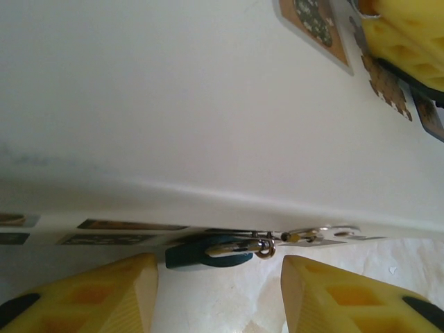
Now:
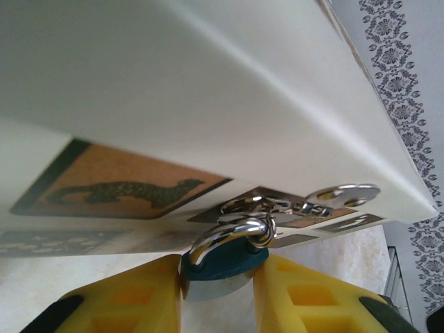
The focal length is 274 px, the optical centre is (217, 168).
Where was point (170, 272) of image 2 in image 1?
on the gripper
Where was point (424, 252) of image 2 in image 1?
out of view
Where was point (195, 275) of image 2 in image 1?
moved
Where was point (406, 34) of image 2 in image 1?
out of view
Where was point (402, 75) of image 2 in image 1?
out of view
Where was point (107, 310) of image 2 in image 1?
on the gripper
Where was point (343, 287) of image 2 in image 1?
on the gripper
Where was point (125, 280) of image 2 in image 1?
on the gripper
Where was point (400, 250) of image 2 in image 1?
out of view
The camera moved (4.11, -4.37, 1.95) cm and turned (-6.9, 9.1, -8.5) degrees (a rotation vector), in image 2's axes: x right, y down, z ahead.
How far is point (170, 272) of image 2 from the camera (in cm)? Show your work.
In image 1: it moves with the camera, so can't triangulate
Estimated depth ≈ 7.7 cm
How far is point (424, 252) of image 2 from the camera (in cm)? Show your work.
In image 1: out of view, so can't triangulate
Estimated depth ≈ 61.6 cm
